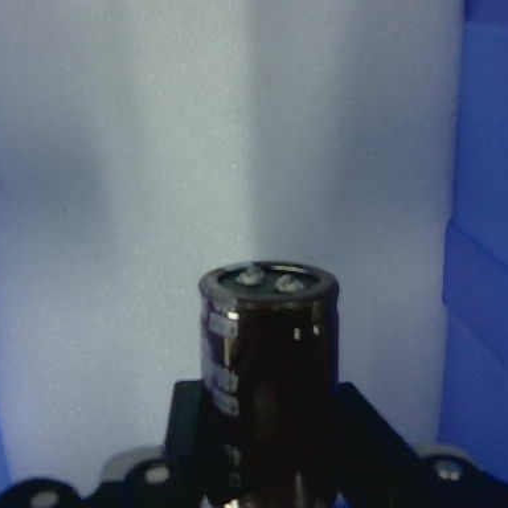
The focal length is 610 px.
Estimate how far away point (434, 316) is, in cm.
25.8
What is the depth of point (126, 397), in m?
0.26
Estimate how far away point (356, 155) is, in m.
0.23
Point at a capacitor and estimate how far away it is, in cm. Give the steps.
Location: (269, 316)
Edge pixels: (204, 384), (336, 384)
Size in the image = 336 - 204 = 132 px
Physical size ≈ 2.8 cm
Depth = focal length * physical size / size in the image = 610 * 2.8 / 132 = 12.9 cm
